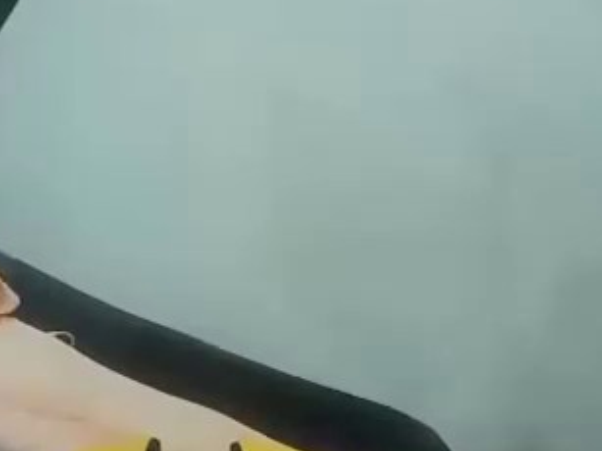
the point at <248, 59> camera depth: 73.5 centimetres
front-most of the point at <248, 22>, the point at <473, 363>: The point at <473, 363>
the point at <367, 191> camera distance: 66.6 centimetres
